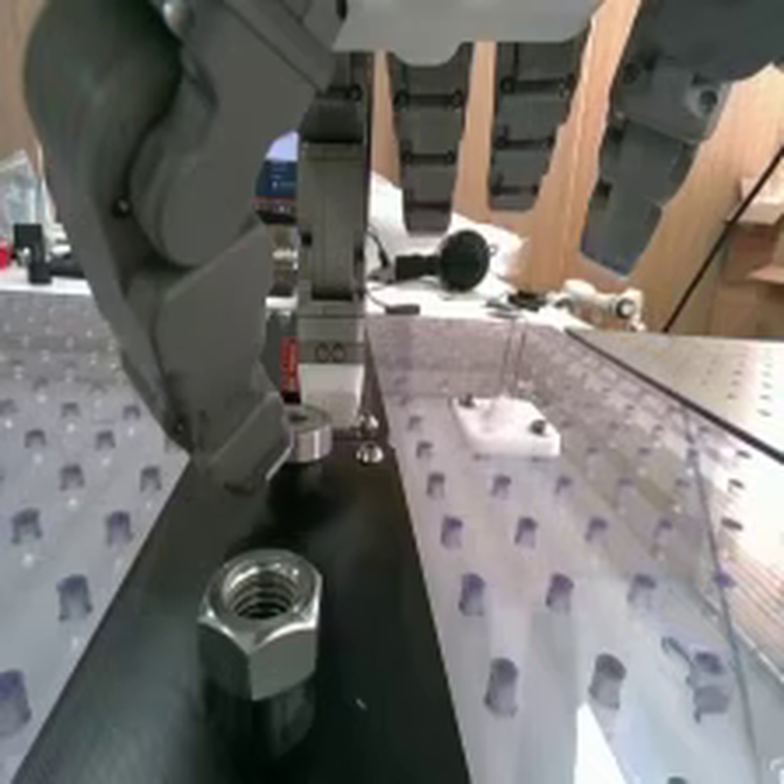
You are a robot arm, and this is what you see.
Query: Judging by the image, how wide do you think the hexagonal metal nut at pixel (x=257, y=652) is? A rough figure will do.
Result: The width of the hexagonal metal nut at pixel (x=257, y=652) is 18 millimetres.
